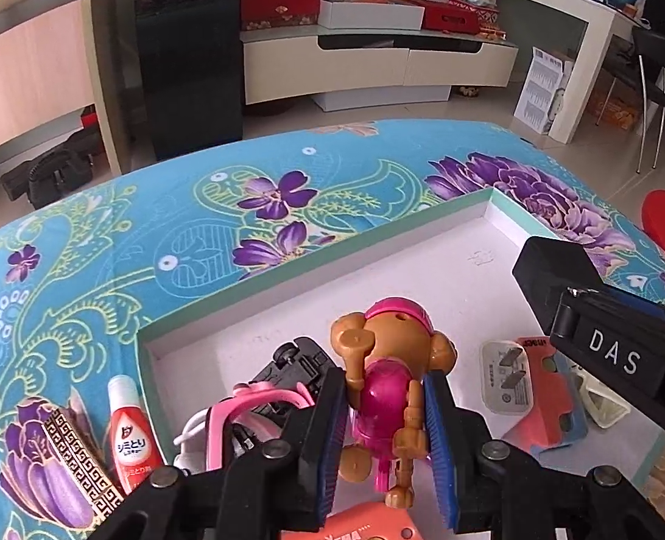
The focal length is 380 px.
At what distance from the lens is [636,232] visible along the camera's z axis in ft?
1.002

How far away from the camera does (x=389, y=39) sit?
1231 mm

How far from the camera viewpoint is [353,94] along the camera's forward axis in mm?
1389

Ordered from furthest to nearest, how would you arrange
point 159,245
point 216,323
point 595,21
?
1. point 595,21
2. point 159,245
3. point 216,323

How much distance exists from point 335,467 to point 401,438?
0.087ft

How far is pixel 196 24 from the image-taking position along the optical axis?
2.926 ft

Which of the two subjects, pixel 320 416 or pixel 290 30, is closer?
pixel 320 416

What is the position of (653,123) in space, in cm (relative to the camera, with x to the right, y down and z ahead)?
(231.1, -113.2, 183.1)

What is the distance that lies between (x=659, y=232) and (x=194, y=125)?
4.104ft

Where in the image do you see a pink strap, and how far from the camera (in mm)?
(253, 400), 144 mm

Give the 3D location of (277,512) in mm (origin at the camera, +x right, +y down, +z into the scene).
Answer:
(-13, 49, 64)

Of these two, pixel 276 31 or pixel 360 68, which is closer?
pixel 276 31

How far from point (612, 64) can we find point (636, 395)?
2.101 metres

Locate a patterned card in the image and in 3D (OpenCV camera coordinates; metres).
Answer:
[82, 461], at (-0.143, 0.102, 0.153)

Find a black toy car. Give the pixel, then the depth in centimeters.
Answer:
(292,363), 17.4 centimeters

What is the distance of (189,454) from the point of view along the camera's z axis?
0.494 ft

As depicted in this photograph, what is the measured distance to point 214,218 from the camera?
0.293 m

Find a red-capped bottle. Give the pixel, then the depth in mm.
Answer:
(131,436), 162 mm

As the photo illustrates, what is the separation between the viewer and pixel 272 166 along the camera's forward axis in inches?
13.36

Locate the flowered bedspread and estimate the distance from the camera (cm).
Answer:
(143, 241), 27.3 cm

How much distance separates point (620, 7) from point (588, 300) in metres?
2.009

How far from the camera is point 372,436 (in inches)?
4.56

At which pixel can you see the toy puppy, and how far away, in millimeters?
[390,388], 112 millimeters
